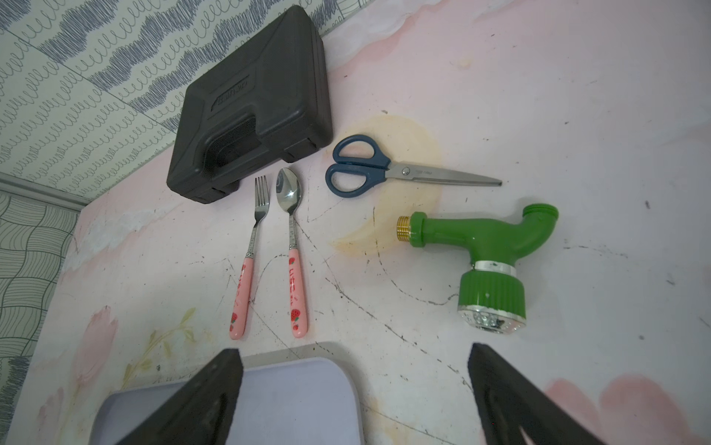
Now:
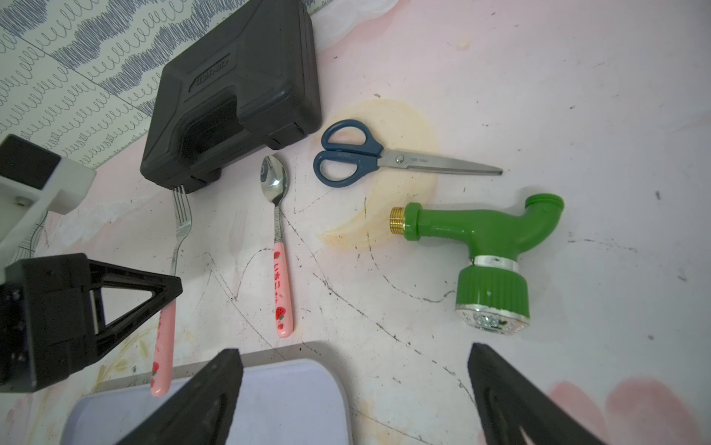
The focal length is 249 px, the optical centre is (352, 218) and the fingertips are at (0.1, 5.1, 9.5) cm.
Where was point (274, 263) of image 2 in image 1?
[289, 269]
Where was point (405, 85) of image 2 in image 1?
[410, 102]
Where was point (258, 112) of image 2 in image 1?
[275, 130]
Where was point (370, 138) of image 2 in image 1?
[378, 152]
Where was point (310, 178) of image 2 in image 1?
[322, 189]
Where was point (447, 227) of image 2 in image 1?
[450, 234]
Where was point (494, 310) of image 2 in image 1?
[492, 311]
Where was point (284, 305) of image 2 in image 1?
[299, 307]
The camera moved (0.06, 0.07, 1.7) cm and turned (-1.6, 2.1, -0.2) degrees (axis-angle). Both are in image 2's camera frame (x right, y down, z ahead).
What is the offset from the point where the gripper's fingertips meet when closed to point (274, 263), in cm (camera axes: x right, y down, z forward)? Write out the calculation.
In image 1: (289, 269)
Lens distortion: small
Without the rotation = (289, 269) rotated by (1.6, -2.1, 0.2) degrees = (279, 262)
Parallax in x = 279 − 274 = 5 px, too small to triangulate
Depth by eye ≈ 23.8 cm
Right of the camera ≈ -7.4 cm
Down from the camera ≈ 4.0 cm
Offset = (right, down, depth) − fingertips = (-7.4, 4.0, 23.8) − (0.1, 5.1, 9.5) = (-7.5, -1.1, 14.3) cm
Between the fingers? no
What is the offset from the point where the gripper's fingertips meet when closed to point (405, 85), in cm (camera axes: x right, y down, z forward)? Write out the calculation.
In image 1: (410, 102)
Lens distortion: small, but non-square pixels can throw off triangulation
Depth by eye ≈ 25.1 cm
Right of the camera ≈ 5.4 cm
Down from the camera ≈ -12.6 cm
Offset = (right, down, depth) − fingertips = (5.4, -12.6, 25.1) − (0.1, 5.1, 9.5) = (5.3, -17.7, 15.6) cm
Between the fingers? no
